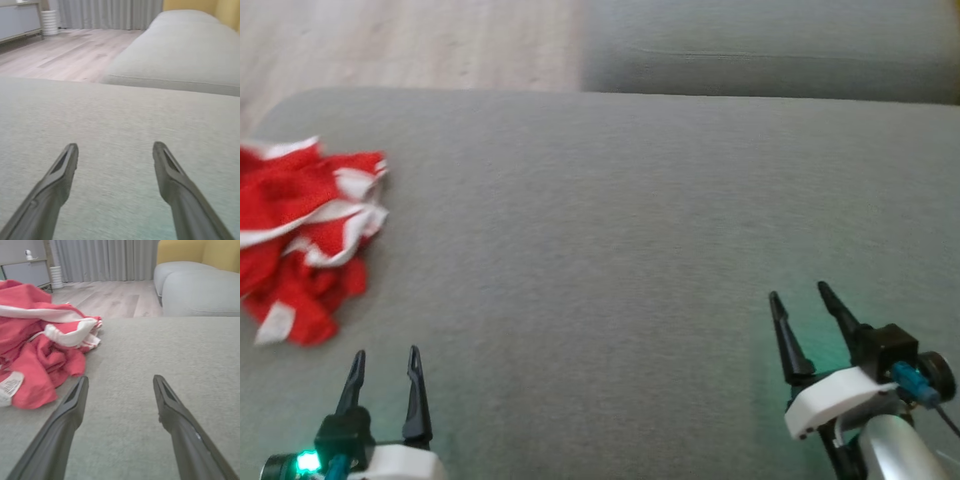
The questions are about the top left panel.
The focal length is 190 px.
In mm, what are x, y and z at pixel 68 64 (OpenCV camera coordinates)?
(-487, -527, 1788)

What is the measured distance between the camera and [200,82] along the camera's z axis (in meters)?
0.504

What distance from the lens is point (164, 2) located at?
254.0cm

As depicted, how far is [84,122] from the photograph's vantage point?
0.253 m

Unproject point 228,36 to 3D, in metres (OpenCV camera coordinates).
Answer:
(0.477, -0.367, 0.855)

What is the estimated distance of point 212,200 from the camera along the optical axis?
0.156 m

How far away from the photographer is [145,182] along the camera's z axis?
170 mm

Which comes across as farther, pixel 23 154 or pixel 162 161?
pixel 23 154

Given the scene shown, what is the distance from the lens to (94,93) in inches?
13.59

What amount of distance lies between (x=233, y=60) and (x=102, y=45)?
207.5 centimetres

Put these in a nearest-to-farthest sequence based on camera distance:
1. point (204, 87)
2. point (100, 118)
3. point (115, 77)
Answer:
1. point (100, 118)
2. point (204, 87)
3. point (115, 77)

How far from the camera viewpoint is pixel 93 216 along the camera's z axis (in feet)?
0.475

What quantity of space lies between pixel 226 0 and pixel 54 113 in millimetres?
2023

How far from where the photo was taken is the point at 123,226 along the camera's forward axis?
139 mm

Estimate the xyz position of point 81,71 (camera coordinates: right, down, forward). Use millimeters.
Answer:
(-333, -421, 1632)

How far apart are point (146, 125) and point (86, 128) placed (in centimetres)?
7.9

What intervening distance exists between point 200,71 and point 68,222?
20.18 inches

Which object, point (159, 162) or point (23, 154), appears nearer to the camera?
point (159, 162)

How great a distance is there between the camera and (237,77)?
0.497m

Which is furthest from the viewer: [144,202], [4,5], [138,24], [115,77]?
[138,24]

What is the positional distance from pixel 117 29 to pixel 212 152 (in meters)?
3.737

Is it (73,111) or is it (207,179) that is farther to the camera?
(73,111)

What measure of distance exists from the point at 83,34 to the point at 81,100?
315.9cm
